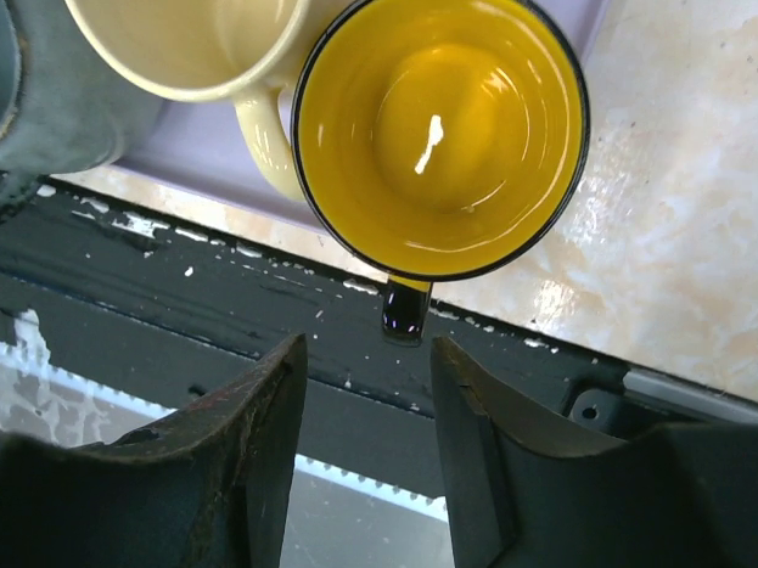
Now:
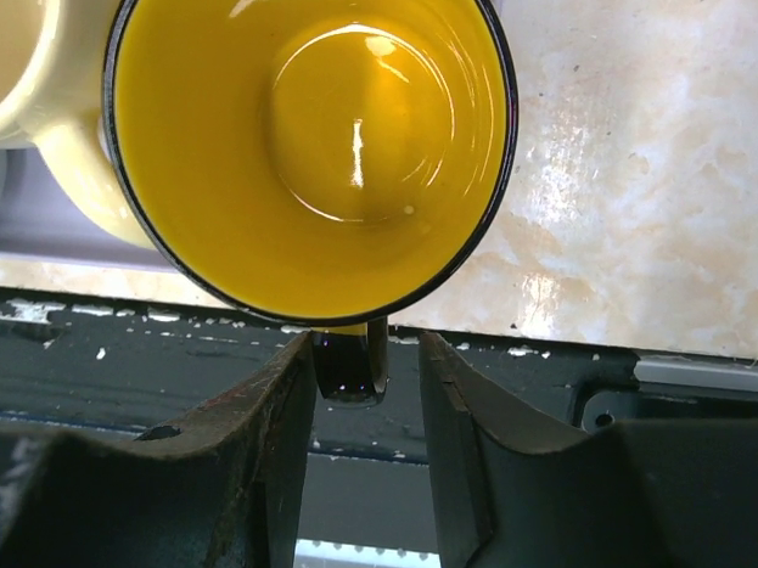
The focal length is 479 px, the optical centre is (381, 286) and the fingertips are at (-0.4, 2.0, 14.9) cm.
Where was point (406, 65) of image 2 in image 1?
[502, 95]
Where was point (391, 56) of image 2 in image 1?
[492, 85]
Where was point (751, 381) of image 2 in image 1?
[716, 407]
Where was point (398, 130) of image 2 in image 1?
[478, 144]
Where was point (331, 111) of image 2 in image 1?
[430, 115]
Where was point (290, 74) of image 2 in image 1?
[407, 79]
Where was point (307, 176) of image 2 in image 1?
[396, 160]
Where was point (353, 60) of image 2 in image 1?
[460, 80]
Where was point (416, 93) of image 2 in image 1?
[503, 119]
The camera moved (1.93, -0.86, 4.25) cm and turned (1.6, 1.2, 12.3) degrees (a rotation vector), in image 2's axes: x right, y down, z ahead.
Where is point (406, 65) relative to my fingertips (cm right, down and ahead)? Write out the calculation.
In image 1: (502, 95)
Lens distortion: small
With the camera's turn undone = (502, 95) rotated by (-1.6, -1.2, -12.3) degrees = (449, 91)
Shift in x = 449 − 406 = 43 px
Pixels from centre = 449 − 381 = 68 px
Depth = (focal length × move right − pixels from centre × move ahead) / shift = (479 × 1.93 − 68 × 4.25) / 43 = (924.47 − 289) / 43 = 635.47 / 43 = 14.8 cm
Right of the camera = (x − centre x) × depth / focal length = (406 − 381) × 14.8 / 479 = 0.8 cm
Down from the camera = (y − centre y) × depth / focal length = (65 − 286) × 14.8 / 479 = -6.8 cm
From the fingertips = (right, down, depth) − fingertips = (0.8, -6.8, 14.8) − (-0.4, 2.0, 14.9) = (1.2, -8.8, -0.1) cm
Is that point where the fingertips would close? no
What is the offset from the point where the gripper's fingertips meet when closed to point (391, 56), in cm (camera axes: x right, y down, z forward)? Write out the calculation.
In image 1: (492, 85)
Lens distortion: small
With the camera's turn undone = (492, 85) rotated by (-1.6, -1.2, -12.3) degrees = (437, 84)
Shift in x = 437 − 391 = 46 px
Pixels from centre = 437 − 381 = 56 px
Depth = (focal length × move right − pixels from centre × move ahead) / shift = (479 × 1.93 − 56 × 4.25) / 46 = (924.47 − 238) / 46 = 686.47 / 46 = 14.9 cm
Right of the camera = (x − centre x) × depth / focal length = (391 − 381) × 14.9 / 479 = 0.3 cm
Down from the camera = (y − centre y) × depth / focal length = (56 − 286) × 14.9 / 479 = -7.2 cm
From the fingertips = (right, down, depth) − fingertips = (0.3, -7.2, 14.9) − (-0.4, 2.0, 14.9) = (0.7, -9.2, 0.0) cm
Is that point where the fingertips would close? no
